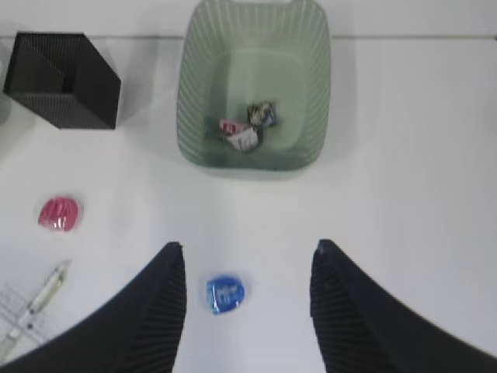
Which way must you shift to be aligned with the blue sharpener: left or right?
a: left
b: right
a
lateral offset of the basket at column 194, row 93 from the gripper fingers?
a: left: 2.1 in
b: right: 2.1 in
a
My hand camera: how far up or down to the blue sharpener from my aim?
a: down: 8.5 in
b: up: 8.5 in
a
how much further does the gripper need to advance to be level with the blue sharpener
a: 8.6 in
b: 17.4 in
a
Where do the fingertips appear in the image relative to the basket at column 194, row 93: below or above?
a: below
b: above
a
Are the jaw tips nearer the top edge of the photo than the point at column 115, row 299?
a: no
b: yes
b
